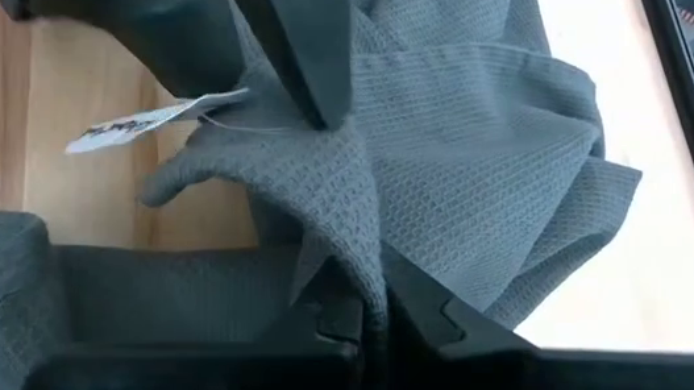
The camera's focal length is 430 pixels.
Input: Report the depth value at the point at (559, 95). In millimetres, please.
Output: 243
Input: the camera and the point at (265, 98) more than 84 mm apart? Return a boolean.
Output: true
Input: If you measured from the camera, how much farther would the point at (677, 178) be than the point at (125, 115) in millimetres?
Output: 231
Input: Tell me which of the point at (423, 355) and the point at (389, 110) is more distant from the lens.
Output: point at (389, 110)
Input: Would the point at (441, 294) be more than 200 mm from the camera in this shot? Return a boolean.
Output: false
